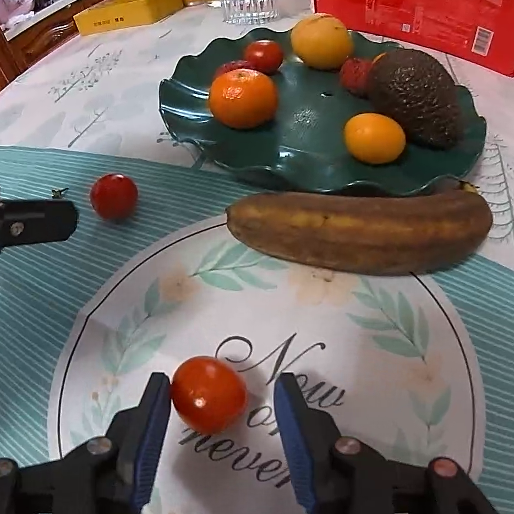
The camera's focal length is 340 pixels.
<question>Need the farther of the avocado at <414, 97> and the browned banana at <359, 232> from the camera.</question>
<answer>avocado</answer>
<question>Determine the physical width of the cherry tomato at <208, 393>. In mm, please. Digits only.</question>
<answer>30</answer>
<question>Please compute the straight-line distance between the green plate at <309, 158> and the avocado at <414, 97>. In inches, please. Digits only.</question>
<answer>3.1</answer>
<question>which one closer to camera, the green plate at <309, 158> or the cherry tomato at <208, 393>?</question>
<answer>cherry tomato</answer>
